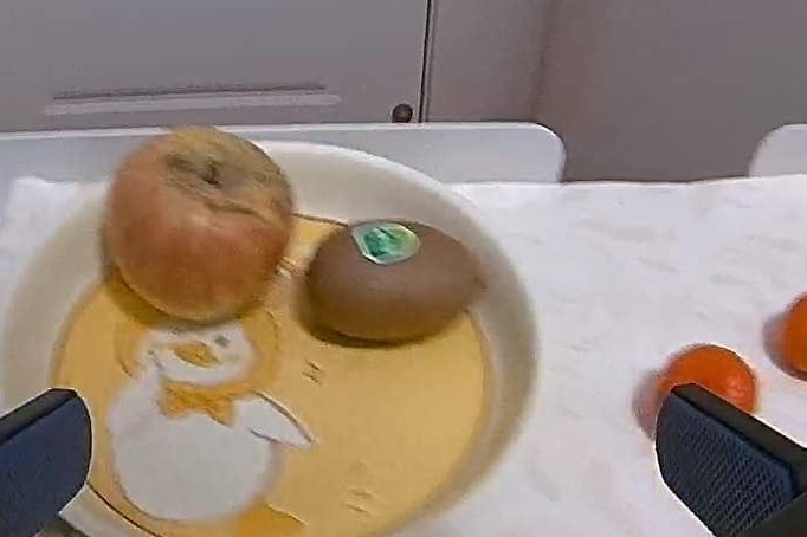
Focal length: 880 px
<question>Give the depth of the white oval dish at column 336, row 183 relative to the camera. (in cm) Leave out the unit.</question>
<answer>37.5</answer>
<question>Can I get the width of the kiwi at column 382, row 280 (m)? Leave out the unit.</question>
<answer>0.044</answer>
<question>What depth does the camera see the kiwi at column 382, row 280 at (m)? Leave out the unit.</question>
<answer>0.313</answer>
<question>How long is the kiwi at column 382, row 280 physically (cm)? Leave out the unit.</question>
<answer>6.5</answer>
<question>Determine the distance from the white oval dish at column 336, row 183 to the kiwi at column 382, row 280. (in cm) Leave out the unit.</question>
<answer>7.4</answer>
